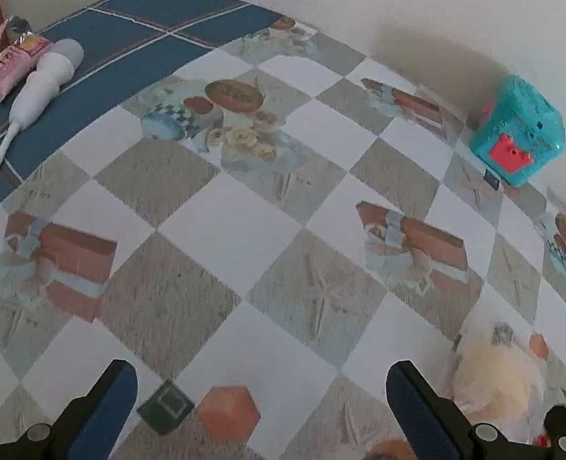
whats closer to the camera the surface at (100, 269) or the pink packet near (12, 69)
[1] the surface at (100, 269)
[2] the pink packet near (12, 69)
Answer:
1
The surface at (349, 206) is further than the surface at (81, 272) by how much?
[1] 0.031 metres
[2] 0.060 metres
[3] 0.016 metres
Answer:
2
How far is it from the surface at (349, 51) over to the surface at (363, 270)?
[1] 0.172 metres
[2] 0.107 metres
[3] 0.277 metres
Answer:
3
